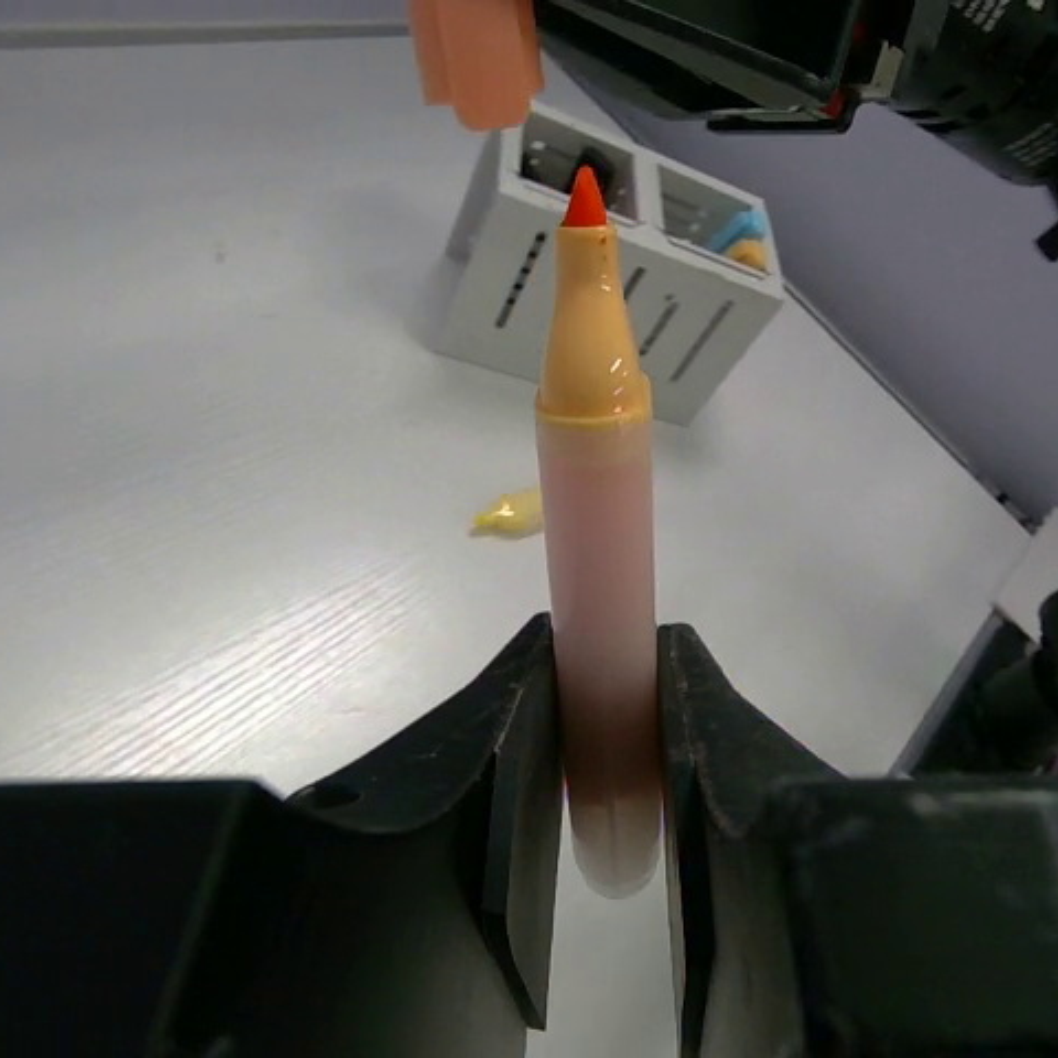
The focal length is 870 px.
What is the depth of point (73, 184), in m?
0.49
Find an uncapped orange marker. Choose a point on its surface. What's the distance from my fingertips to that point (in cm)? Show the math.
Where the fingertips would meet: at (614, 635), depth ≈ 14.9 cm
Uncapped orange marker: at (600, 441), depth ≈ 10.3 cm
Forward = object depth - fingertip depth = 10.3 - 14.9 = -4.6 cm
Right of the fingertips ≈ 0.0 cm
Down from the fingertips ≈ -2.8 cm
Straight-line distance = sqrt(forward^2 + right^2 + down^2) = sqrt((-4.6)^2 + 0.0^2 + (-2.8)^2) = 5.4 cm
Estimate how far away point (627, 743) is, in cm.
9.1
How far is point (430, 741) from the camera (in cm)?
9.2
